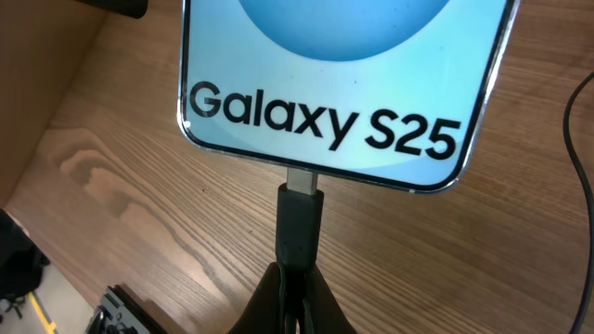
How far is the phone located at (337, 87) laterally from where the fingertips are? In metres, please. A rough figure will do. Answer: 0.01 m to the right
